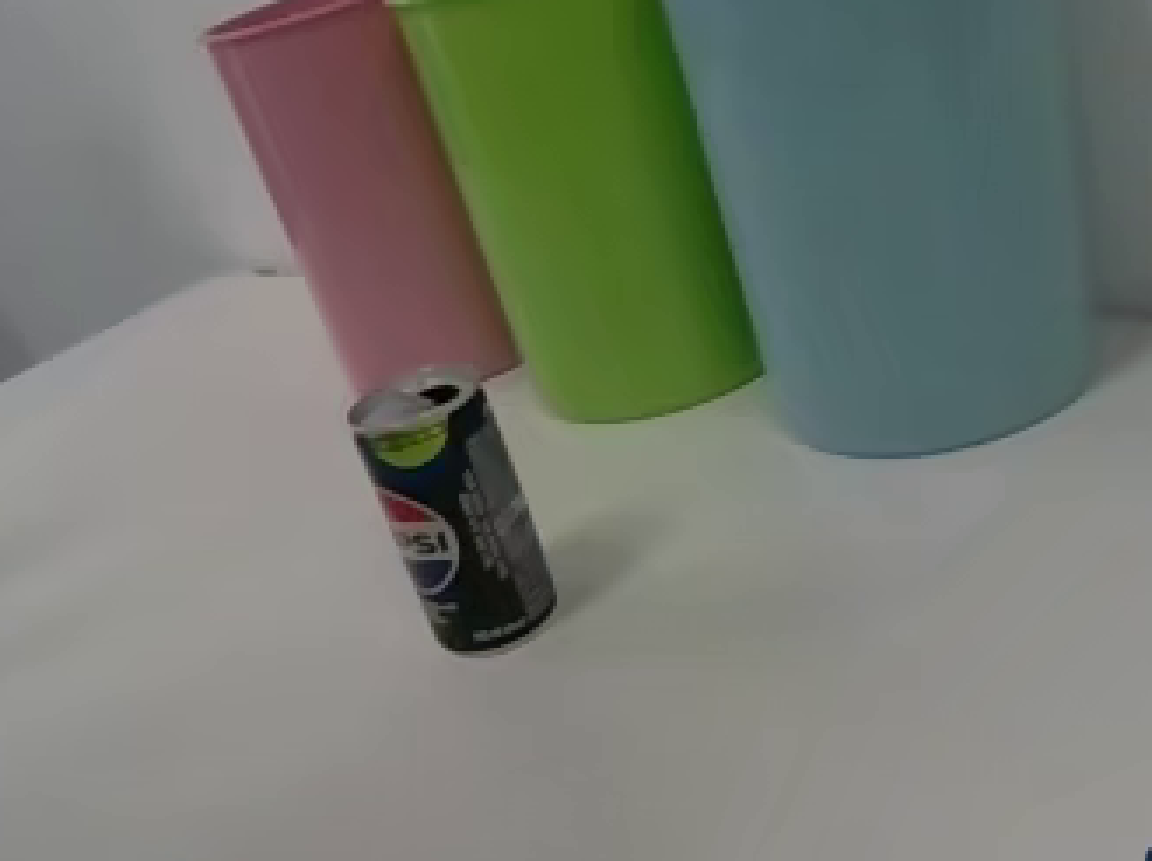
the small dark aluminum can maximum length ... 4.3 in
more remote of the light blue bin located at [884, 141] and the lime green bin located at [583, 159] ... the lime green bin
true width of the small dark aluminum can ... 2.0 in
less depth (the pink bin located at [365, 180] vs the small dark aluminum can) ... the small dark aluminum can
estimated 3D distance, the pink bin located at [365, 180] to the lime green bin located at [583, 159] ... 6.6 in
